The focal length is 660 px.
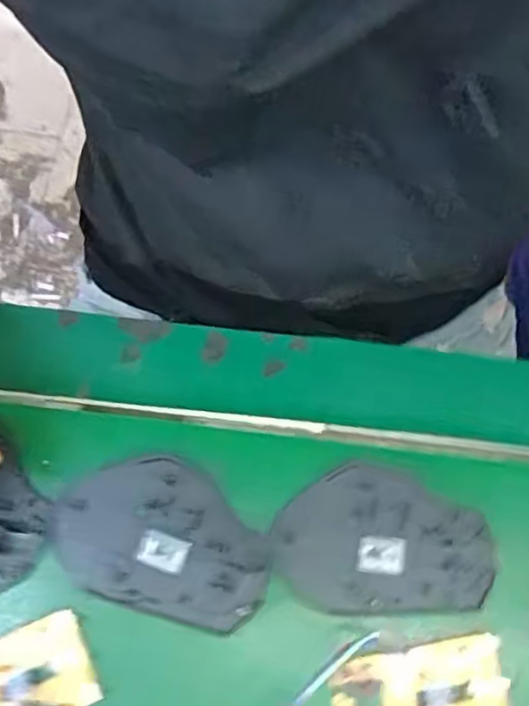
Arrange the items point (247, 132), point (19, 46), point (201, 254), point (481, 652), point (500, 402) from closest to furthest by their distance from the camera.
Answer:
point (247, 132) < point (481, 652) < point (500, 402) < point (201, 254) < point (19, 46)

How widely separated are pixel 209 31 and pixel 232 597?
25.1 cm

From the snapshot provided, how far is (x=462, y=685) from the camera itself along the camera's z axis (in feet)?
0.99

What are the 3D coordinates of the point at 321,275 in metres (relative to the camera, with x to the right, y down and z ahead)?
(0.032, -0.044, 0.367)

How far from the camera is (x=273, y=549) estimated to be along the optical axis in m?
0.33

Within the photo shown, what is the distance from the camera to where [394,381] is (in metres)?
0.37

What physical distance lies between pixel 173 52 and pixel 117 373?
0.594ft

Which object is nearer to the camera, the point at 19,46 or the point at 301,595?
the point at 301,595

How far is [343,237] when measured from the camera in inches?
13.23

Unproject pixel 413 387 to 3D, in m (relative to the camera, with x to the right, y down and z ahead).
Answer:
(0.085, 0.020, 0.368)

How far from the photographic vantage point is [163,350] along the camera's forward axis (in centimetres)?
36.8

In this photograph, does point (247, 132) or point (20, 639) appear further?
point (20, 639)

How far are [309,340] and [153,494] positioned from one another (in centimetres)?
11.8

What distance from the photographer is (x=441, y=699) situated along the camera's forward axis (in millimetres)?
300

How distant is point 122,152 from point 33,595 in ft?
0.80

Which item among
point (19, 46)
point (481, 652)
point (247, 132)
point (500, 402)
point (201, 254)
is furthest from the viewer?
point (19, 46)

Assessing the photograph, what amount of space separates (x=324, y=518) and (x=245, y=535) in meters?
0.04

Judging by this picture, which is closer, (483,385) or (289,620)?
(289,620)

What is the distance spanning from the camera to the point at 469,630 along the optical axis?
31.2cm

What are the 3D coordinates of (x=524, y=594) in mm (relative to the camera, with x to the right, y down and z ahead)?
(131, 121, 318)

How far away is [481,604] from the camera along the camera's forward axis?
0.32 m

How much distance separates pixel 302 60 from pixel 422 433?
0.693 ft

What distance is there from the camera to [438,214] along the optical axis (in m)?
0.29
